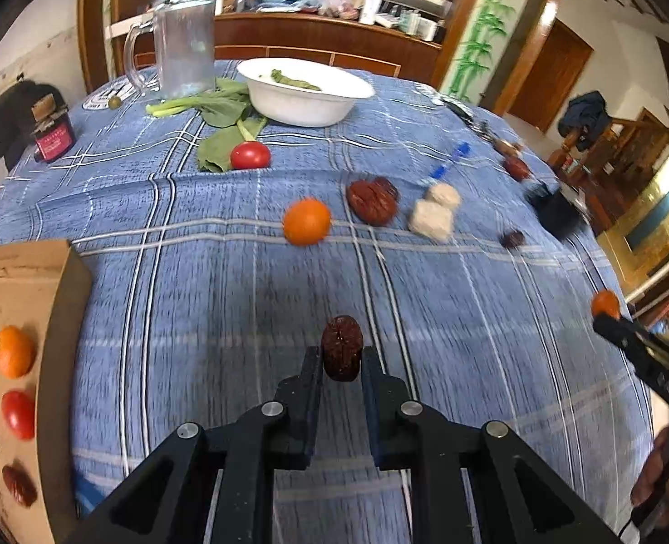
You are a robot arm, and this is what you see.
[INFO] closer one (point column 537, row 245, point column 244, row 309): point column 244, row 309
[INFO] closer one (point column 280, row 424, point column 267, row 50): point column 280, row 424
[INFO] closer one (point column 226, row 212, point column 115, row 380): point column 115, row 380
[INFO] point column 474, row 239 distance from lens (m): 0.23
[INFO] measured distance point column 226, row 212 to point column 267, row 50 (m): 0.77
